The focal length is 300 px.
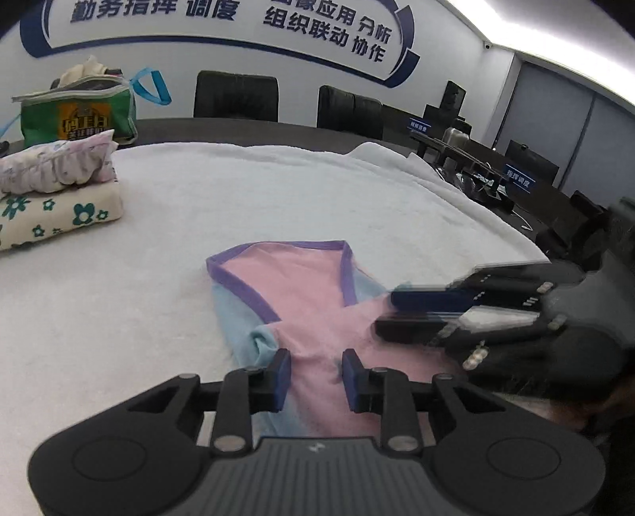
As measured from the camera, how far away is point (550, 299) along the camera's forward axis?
13.4cm

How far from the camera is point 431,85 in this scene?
2918 mm

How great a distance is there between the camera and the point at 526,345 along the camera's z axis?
0.117 metres

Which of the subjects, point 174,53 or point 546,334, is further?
point 174,53

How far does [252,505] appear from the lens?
3.9 cm

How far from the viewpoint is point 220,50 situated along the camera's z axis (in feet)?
5.714

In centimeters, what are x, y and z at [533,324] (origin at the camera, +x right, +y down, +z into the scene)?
(11.5, 2.0, 12.5)

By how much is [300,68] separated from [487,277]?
2.863 meters

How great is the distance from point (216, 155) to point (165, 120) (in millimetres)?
457

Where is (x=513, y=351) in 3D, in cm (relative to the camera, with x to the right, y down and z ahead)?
(9.4, 3.1, 11.7)

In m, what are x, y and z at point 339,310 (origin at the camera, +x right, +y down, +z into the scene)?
(0.015, 0.016, 0.198)

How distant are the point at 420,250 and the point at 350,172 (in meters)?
0.283

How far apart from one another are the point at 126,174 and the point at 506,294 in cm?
47.5

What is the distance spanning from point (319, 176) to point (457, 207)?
330mm

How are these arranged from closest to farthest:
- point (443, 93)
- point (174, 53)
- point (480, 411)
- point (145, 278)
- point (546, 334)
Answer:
point (480, 411), point (546, 334), point (145, 278), point (174, 53), point (443, 93)

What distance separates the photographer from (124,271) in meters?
0.209

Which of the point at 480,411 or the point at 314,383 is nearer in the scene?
the point at 480,411

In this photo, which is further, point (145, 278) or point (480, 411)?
point (145, 278)

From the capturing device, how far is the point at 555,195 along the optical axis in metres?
1.598

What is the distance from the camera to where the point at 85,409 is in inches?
4.62

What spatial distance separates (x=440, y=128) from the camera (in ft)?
7.986

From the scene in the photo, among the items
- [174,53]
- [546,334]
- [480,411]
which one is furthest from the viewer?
[174,53]

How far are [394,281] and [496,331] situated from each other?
0.171 m
